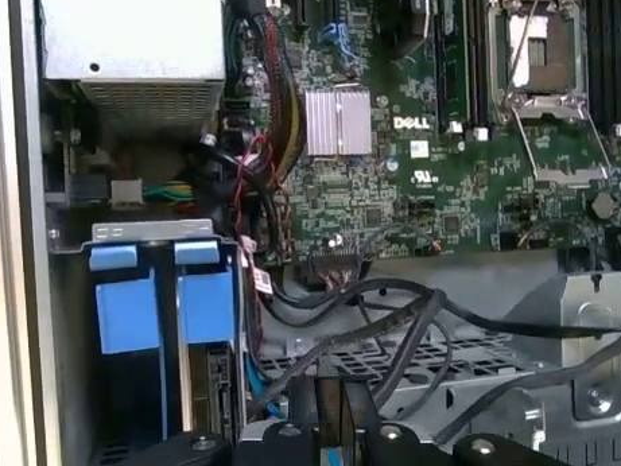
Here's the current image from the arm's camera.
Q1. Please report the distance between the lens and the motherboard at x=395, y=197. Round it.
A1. 37 centimeters

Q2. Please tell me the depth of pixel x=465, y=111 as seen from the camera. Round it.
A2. 35 centimeters

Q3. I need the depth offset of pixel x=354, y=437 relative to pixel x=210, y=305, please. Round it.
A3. -8 centimeters

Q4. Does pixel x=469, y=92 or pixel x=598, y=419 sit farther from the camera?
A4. pixel x=469, y=92

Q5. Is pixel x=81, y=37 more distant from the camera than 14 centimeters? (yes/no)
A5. yes

